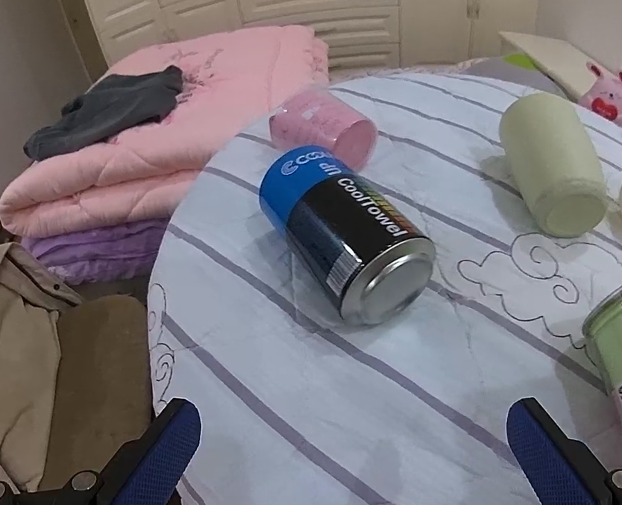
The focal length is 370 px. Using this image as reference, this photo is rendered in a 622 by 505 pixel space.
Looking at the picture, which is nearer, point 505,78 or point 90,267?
point 90,267

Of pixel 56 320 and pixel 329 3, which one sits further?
pixel 329 3

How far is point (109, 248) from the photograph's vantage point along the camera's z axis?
0.890 m

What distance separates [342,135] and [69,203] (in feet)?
2.795

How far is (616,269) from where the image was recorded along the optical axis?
0.206 metres

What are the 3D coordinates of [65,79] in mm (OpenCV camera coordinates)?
(-2186, -1572, 2488)

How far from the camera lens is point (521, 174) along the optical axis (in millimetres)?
247

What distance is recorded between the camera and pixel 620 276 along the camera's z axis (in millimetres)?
201

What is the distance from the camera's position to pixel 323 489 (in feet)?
0.503

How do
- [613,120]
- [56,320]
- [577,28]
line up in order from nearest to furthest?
[613,120], [56,320], [577,28]

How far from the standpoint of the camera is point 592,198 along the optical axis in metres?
0.198

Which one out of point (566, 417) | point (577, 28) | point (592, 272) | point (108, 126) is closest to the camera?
point (566, 417)

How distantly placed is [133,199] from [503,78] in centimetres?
118.0

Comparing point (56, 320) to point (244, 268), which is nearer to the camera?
point (244, 268)

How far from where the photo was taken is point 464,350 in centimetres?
19.1

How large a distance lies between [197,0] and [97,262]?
141.7 centimetres

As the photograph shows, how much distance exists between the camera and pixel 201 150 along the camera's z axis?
0.753m

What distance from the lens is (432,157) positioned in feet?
1.022

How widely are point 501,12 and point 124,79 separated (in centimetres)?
181.2

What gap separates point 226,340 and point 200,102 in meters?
0.811

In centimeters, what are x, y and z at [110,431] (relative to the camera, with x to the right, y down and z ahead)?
(-33.0, 27.0, 48.2)

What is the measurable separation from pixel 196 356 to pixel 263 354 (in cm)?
4.4

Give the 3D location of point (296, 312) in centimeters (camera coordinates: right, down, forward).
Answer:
(-0.9, 3.7, 22.6)
